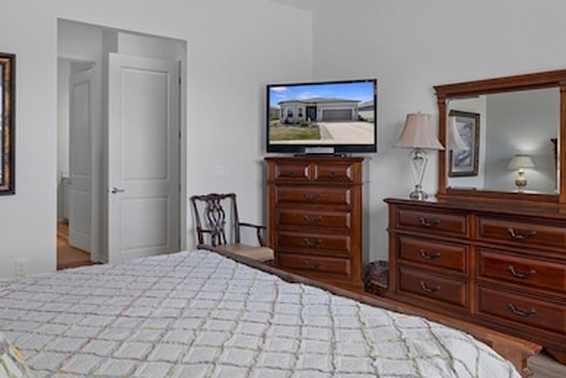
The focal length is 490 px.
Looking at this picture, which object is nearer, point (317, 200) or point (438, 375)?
point (438, 375)

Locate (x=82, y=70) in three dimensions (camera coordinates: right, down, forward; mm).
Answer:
(-2361, -1389, 5580)

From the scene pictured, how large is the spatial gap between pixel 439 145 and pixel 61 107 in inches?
223

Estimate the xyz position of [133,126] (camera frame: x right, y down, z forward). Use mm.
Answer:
(-1522, -640, 4901)

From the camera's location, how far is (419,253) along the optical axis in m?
3.91

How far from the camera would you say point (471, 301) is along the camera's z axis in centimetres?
358

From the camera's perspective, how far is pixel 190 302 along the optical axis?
6.55 feet

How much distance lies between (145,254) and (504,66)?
3.72 meters

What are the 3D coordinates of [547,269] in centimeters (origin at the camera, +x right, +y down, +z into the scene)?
(162, 48, 319)

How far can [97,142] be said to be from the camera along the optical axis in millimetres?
5126

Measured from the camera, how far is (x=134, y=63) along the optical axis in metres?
4.85

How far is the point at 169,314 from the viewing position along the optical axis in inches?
72.9

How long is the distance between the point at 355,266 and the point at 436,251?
0.82 m

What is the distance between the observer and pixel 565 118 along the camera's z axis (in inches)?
137

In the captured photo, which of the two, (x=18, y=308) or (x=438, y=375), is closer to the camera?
(x=438, y=375)

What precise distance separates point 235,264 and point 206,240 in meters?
1.95

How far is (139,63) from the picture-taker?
16.0 feet

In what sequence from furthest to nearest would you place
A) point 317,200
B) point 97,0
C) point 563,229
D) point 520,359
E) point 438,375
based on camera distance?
point 317,200
point 97,0
point 563,229
point 520,359
point 438,375

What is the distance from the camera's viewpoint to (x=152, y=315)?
6.04 ft

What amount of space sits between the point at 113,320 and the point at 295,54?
3.95 m

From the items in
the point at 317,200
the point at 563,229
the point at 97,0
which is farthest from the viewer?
the point at 317,200

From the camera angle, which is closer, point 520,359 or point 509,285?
point 520,359

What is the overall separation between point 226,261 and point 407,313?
42.4 inches
